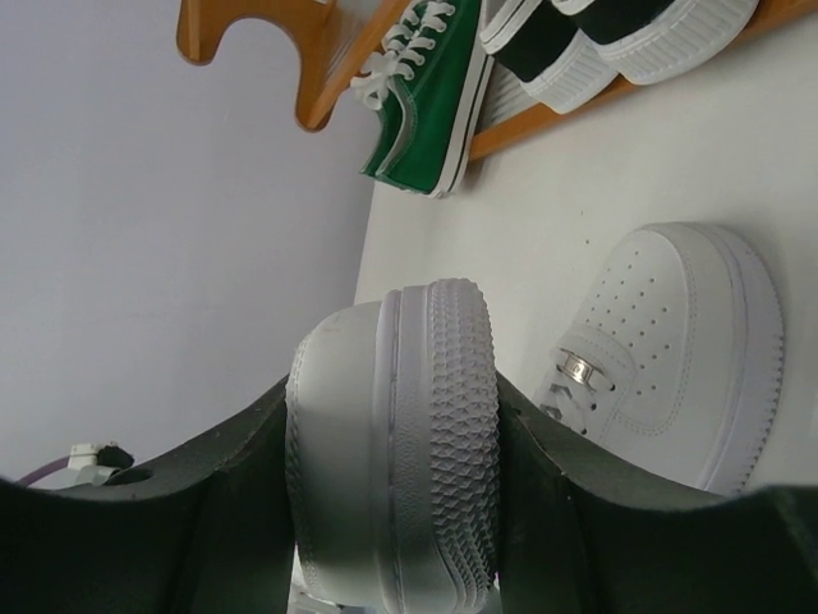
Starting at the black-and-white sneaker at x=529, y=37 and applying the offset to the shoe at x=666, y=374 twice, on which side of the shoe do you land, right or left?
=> Right
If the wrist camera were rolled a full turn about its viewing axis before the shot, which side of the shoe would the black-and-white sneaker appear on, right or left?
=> Left
